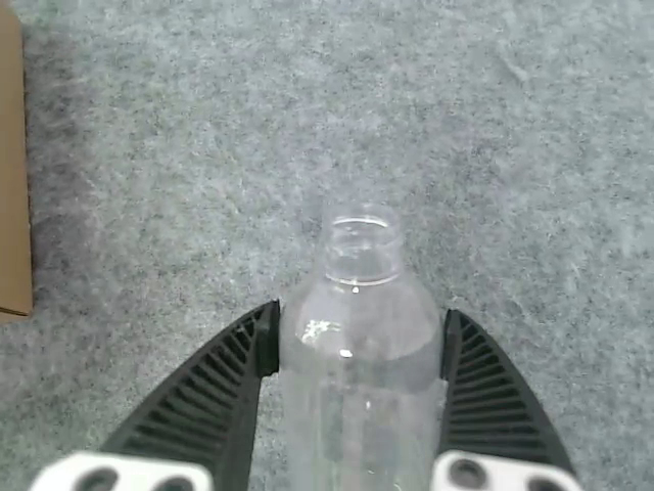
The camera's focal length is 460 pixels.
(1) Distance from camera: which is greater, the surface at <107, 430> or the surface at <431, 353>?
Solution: the surface at <107, 430>
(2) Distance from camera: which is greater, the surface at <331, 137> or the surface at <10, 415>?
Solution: the surface at <331, 137>
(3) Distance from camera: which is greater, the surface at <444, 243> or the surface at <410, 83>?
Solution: the surface at <410, 83>
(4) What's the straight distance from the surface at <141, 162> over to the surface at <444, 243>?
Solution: roughly 14.9 centimeters
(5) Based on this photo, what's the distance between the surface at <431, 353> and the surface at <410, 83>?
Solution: roughly 16.1 centimeters
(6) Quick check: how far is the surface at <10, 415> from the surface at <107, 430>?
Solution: roughly 4.0 centimeters
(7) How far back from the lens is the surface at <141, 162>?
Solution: roughly 22.3 centimeters
